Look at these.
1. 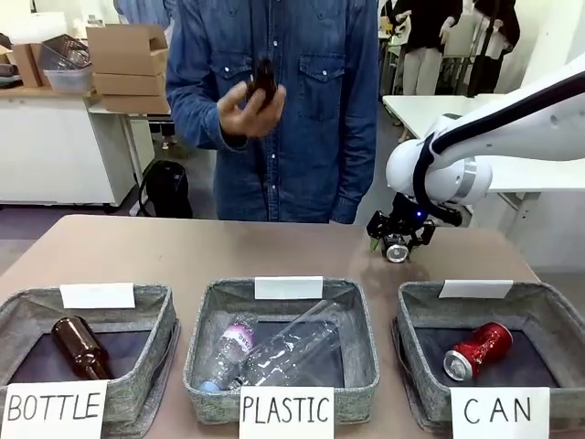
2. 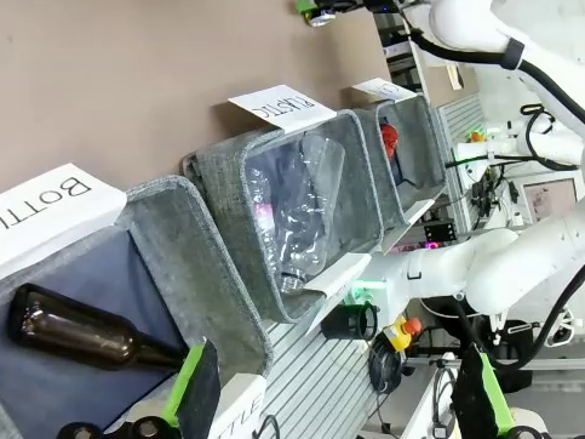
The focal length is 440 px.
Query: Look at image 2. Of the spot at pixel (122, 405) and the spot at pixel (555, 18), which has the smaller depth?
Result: the spot at pixel (122, 405)
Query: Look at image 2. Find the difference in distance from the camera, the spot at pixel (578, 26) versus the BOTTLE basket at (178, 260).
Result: approx. 2.171 m
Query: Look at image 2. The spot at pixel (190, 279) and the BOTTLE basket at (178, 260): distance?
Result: approx. 0.025 m
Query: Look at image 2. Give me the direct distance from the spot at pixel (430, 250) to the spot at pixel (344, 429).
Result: approx. 0.492 m
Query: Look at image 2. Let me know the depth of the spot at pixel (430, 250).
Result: approx. 0.997 m
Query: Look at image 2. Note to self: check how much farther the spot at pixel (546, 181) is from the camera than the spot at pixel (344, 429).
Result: approx. 1.726 m
